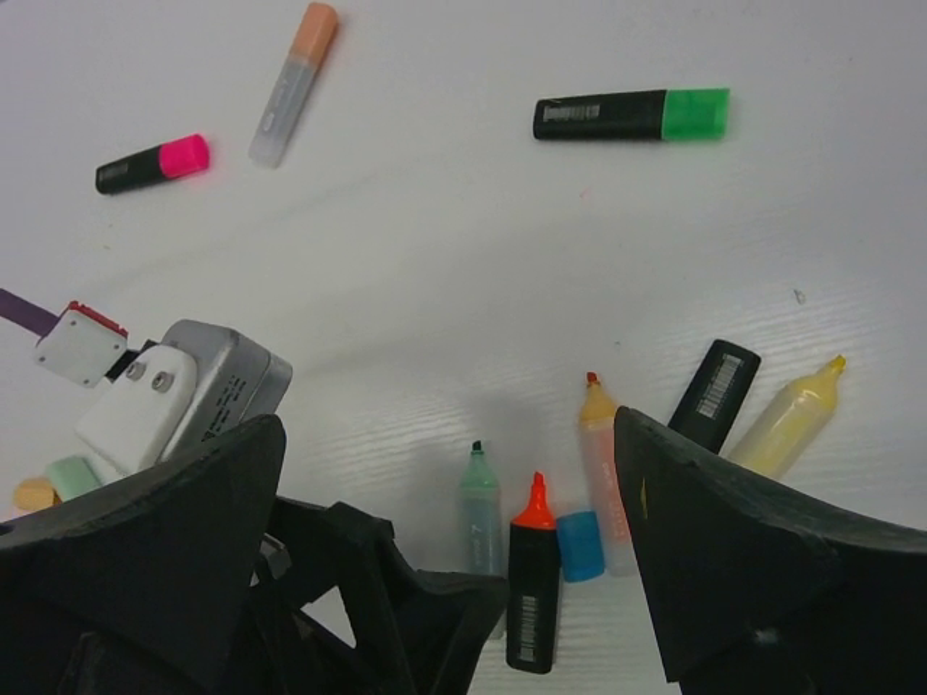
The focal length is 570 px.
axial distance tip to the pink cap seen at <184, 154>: 29.6 centimetres
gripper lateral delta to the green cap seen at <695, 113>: 12.8 centimetres to the right
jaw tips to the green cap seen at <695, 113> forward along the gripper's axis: 20.7 centimetres
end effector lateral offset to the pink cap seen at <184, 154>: 19.9 centimetres to the left
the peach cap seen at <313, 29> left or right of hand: left
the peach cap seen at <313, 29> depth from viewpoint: 39.1 centimetres
